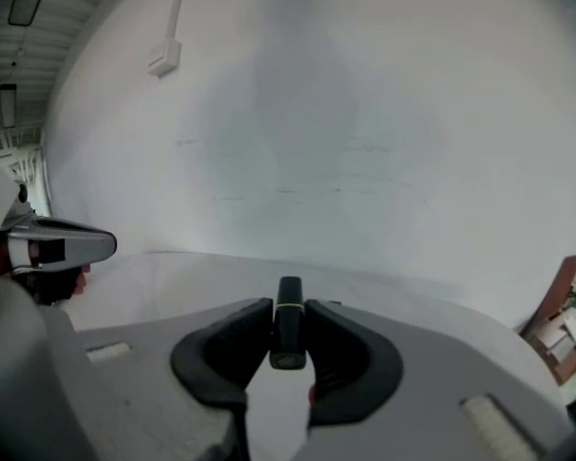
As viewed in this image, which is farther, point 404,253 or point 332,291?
point 404,253

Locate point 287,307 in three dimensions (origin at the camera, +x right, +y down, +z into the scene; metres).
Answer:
(0.000, 0.053, 0.110)

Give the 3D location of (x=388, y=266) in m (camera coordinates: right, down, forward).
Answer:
(0.240, 0.090, 0.360)

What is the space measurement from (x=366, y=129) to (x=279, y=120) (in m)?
0.173

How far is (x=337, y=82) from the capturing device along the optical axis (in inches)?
9.45

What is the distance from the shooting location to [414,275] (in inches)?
13.90

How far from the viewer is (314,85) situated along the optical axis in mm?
252

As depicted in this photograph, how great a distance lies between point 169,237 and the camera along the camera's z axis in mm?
480

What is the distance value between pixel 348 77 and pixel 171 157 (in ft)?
1.543

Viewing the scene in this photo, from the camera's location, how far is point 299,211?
35.8 centimetres

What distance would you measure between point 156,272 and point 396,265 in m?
0.615

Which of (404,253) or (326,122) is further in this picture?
(404,253)

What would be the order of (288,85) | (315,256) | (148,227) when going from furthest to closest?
(148,227)
(315,256)
(288,85)

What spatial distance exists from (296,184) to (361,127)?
175mm

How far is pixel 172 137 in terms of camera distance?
35.1 centimetres

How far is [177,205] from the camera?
42.5cm

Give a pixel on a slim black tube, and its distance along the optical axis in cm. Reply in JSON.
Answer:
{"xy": [287, 334], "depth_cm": 9.6}

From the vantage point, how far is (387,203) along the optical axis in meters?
0.309
